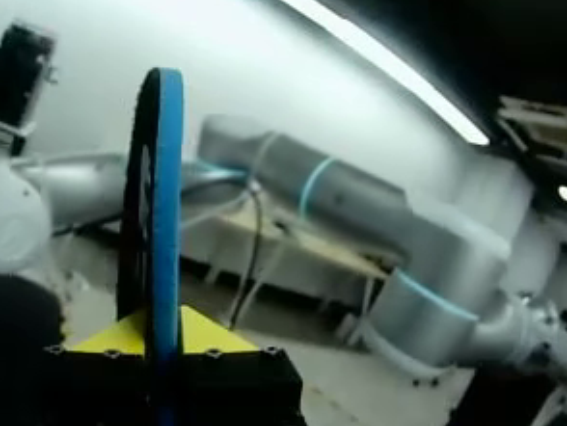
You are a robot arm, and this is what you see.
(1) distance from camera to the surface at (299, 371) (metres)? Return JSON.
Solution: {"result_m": 2.93}
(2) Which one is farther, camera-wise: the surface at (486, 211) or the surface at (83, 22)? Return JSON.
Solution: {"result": "surface at (486, 211)"}
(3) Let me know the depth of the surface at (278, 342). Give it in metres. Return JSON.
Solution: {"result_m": 3.22}
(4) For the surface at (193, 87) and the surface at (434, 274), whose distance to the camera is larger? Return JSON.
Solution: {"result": "surface at (193, 87)"}
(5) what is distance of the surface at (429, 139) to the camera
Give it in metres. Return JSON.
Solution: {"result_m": 4.41}
